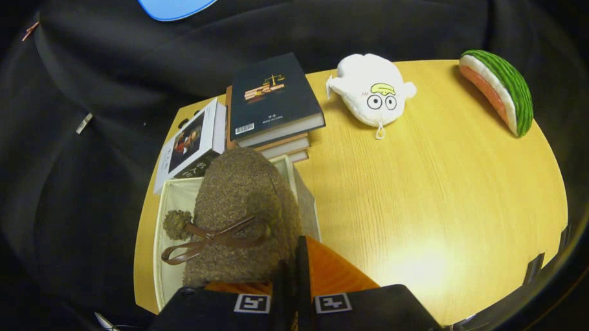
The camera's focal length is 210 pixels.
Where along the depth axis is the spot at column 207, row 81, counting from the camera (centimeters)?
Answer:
66.6 cm
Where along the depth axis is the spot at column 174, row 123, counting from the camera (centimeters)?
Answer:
70.8 cm
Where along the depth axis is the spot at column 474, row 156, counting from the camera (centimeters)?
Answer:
32.2 cm
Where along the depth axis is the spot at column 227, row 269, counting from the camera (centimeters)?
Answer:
9.7 cm
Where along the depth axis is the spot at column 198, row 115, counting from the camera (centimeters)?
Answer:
49.5 cm
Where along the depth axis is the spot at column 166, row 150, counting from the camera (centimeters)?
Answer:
54.7 cm
